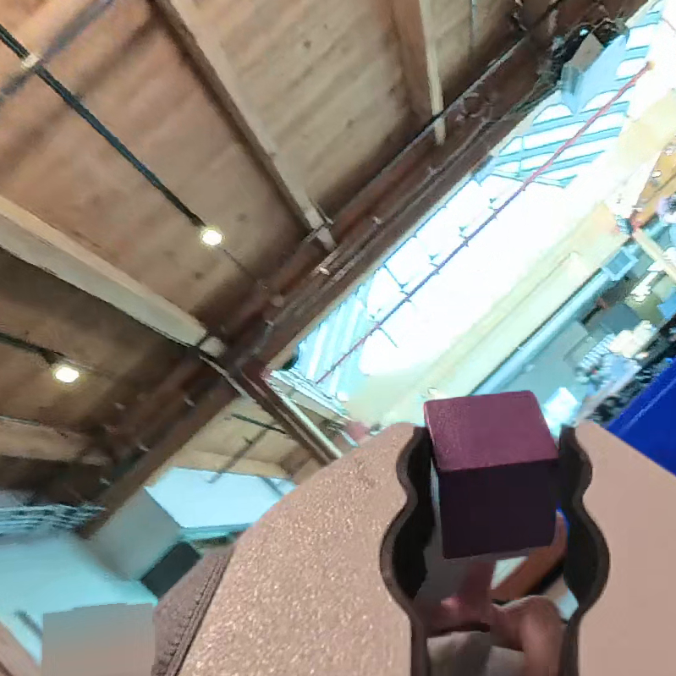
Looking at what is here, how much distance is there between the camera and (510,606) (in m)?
0.246

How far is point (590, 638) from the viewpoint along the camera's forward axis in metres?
0.070

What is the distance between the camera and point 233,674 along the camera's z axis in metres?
0.074

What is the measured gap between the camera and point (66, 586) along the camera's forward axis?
16.532 ft

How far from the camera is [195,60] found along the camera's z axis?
13.224 feet

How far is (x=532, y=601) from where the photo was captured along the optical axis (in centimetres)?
24.4

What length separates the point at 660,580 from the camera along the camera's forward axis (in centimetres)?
7.6

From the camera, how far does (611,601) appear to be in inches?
2.93
